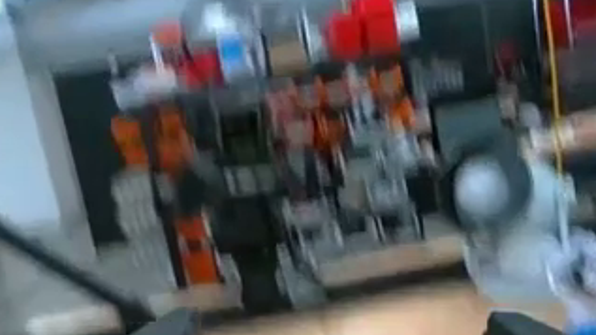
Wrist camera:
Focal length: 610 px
> need distance the spot at 439,287 to the spot at 89,170
[cm]
389 cm
> Not the pixel distance, the real one: how far is the spot at 587,34 from the spot at 491,49? [cm]
52 cm
> The spot at 474,206 and the spot at 32,191: distance? [cm]
422 cm
> Compute the depth of the spot at 587,34 in camera coordinates. [cm]
350 cm
